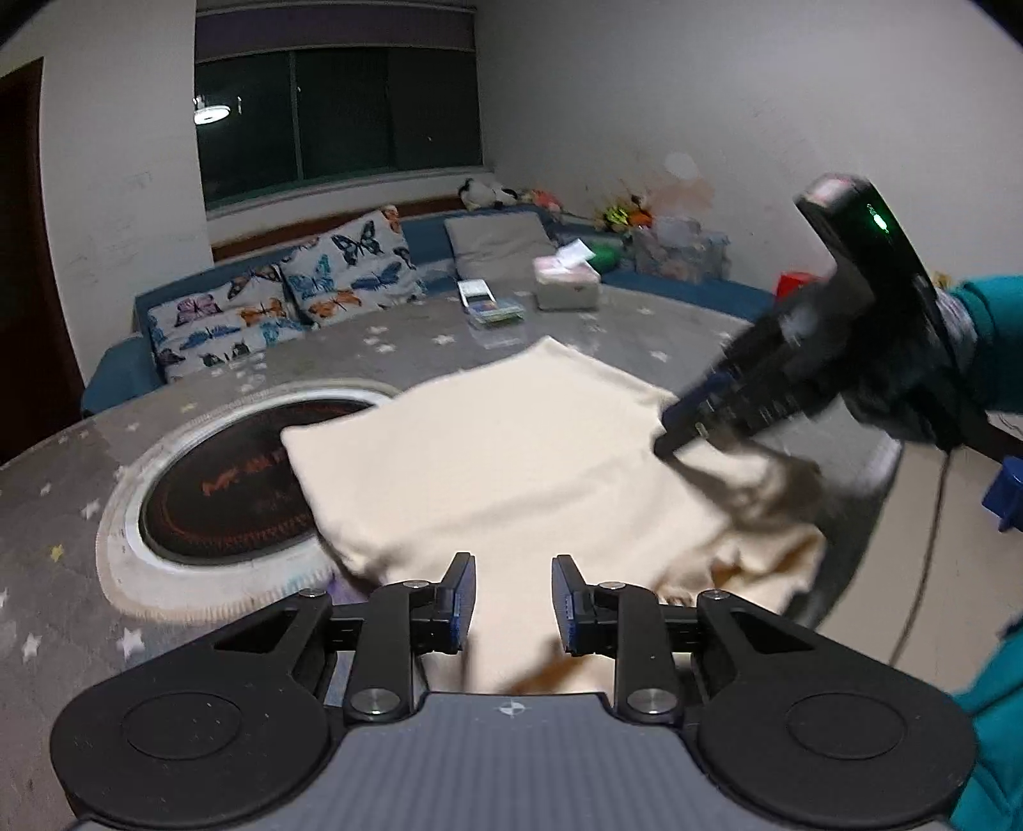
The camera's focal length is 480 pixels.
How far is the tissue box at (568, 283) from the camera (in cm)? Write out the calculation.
Physical span ≈ 9.1 cm
Edges: (534, 283), (600, 283)
Span in pixels = 600 - 534 = 66 px
Distance from the camera = focal length * physical span / span in pixels = 480 * 9.1 / 66 = 66.2 cm
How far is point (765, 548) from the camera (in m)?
0.212
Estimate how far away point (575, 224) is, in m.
2.574
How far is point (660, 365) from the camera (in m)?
0.460
